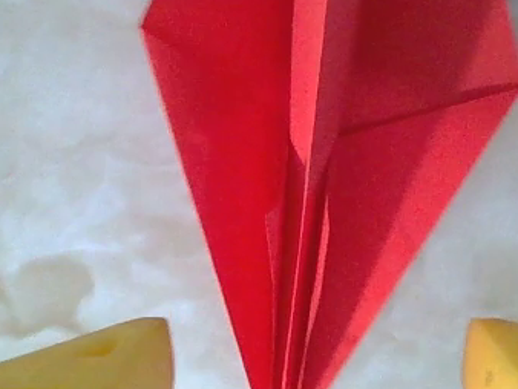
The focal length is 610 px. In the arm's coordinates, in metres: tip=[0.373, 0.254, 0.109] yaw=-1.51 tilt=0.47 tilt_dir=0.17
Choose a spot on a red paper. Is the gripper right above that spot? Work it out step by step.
Red paper: pixel (331, 42)
Where the gripper would land: (333, 244)
Error right in the image ≈ 0.000 m
Error up in the image ≈ 0.058 m
Image right, in the arm's axes = (cos(yaw), sin(yaw)) = (cos(-1.51), sin(-1.51)) = (0.061, -0.998)
Image up, in the arm's axes = (-sin(yaw), cos(yaw)) = (0.998, 0.061)
Move = error right × image right + error up × image up = 0.000 × (0.061, -0.998) + 0.058 × (0.998, 0.061) = (0.058, 0.004) m
Target = tip + move = (0.373, 0.254) + (0.058, 0.004) = (0.431, 0.258) m
Length of the move = √(0.058² + 0.004²) = 0.058 m
Lined up (within 0.02 m)? 0.058 ≥ 0.02, so no
